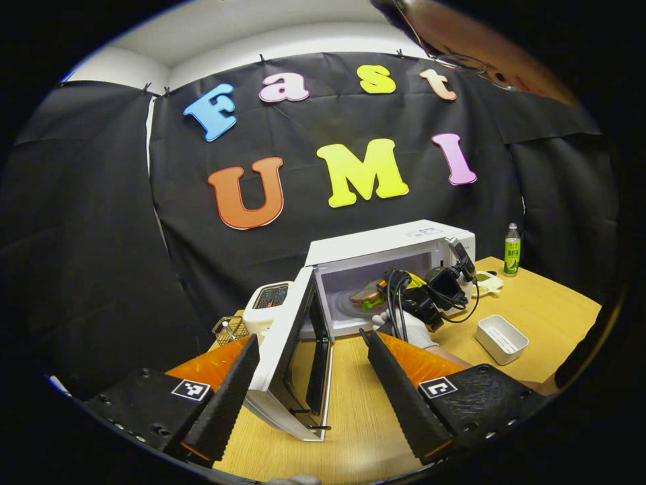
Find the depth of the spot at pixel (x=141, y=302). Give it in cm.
Approx. 53.0 cm
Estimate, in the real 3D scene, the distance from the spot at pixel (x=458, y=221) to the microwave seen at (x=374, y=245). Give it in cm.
Approx. 59.5 cm
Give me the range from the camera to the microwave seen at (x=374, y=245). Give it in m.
Approx. 0.484 m
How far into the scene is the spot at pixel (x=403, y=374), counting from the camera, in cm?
Approx. 8.4 cm
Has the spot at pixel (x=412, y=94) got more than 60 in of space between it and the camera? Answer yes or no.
No
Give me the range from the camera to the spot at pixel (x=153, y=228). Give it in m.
Approx. 0.643 m
